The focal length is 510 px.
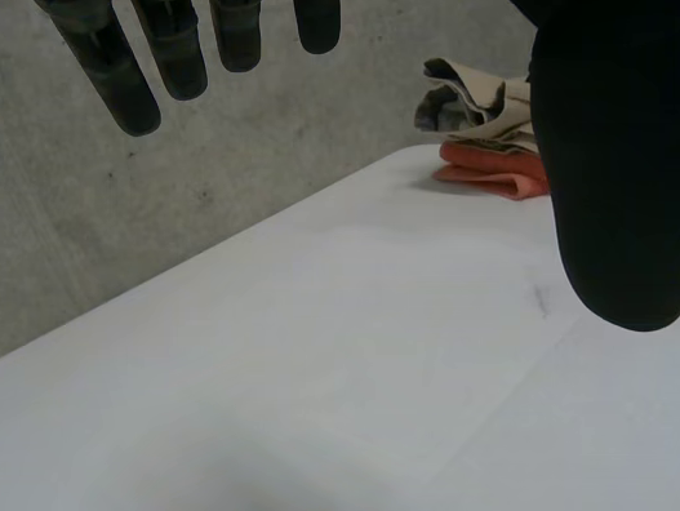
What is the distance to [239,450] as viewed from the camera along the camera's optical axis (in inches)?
13.42

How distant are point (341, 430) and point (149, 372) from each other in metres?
0.222

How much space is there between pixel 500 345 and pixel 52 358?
47.9 centimetres

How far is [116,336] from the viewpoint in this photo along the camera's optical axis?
1.846 ft

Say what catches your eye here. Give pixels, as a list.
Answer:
- beige garment (484, 109)

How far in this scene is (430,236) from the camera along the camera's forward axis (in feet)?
1.866

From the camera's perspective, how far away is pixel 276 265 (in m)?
0.620

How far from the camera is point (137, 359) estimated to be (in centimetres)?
49.9

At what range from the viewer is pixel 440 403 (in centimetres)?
33.3

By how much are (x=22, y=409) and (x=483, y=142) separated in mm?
582

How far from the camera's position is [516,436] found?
294mm

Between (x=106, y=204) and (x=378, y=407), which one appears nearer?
(x=378, y=407)

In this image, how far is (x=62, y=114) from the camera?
2.012 feet

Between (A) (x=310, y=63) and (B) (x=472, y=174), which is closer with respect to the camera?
(B) (x=472, y=174)

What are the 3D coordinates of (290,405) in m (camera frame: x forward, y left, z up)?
(0.370, 0.036, -0.109)

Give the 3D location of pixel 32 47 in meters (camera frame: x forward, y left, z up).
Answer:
(0.583, 0.361, 0.245)

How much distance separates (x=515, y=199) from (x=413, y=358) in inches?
11.75

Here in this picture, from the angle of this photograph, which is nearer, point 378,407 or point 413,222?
point 378,407
